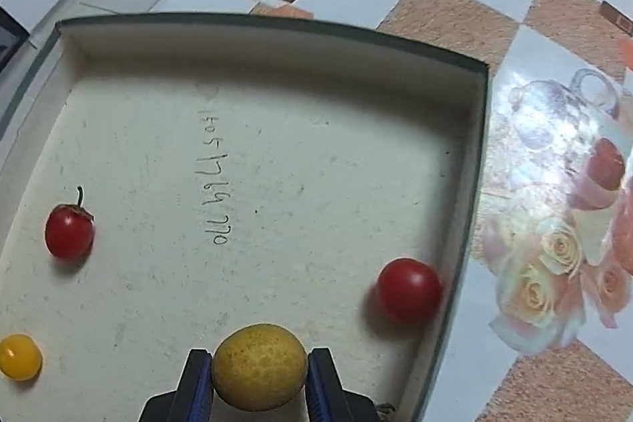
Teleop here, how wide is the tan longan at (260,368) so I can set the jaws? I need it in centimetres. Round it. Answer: 3cm
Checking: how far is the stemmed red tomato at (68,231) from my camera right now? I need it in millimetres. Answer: 158mm
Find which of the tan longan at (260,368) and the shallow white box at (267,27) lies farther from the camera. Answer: the shallow white box
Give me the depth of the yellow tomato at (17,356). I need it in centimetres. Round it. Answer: 16cm
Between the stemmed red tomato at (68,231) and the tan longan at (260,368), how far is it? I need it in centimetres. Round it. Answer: 10cm
